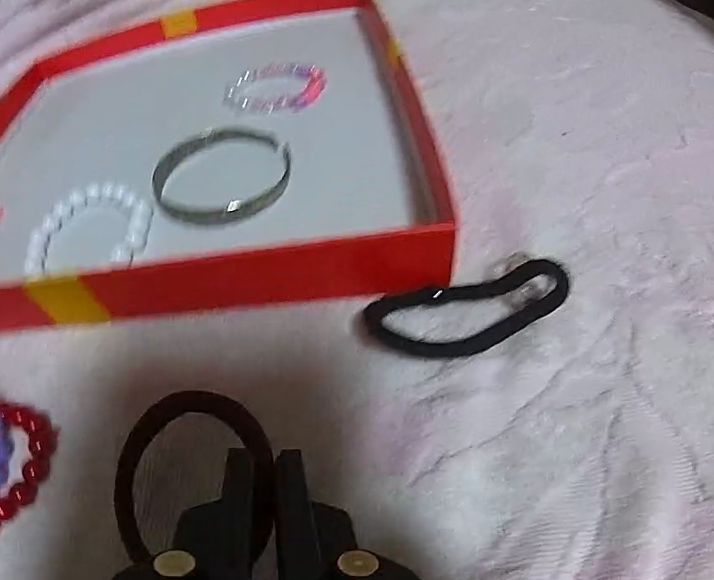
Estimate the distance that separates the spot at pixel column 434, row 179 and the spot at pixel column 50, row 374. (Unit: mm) About 161 mm, straight-line.
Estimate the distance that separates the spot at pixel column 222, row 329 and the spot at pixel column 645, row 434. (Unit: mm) About 146 mm, straight-line.
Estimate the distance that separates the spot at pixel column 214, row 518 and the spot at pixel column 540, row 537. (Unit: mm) About 88 mm, straight-line.
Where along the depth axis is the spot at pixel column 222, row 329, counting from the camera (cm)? Depth: 17.1 cm.
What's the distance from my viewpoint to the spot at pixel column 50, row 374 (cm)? Roughly 16.3 cm.
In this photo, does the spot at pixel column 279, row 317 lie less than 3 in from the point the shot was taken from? no
